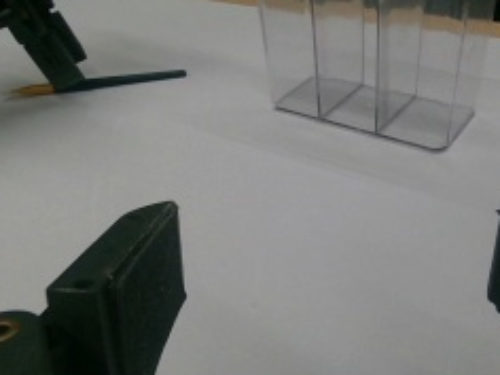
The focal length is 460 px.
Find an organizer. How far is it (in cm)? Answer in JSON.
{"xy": [378, 28], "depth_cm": 23.6}
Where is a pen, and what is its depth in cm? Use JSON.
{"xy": [96, 83], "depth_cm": 37.3}
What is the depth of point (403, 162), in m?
0.264
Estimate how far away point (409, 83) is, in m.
0.247
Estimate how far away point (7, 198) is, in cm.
27.0
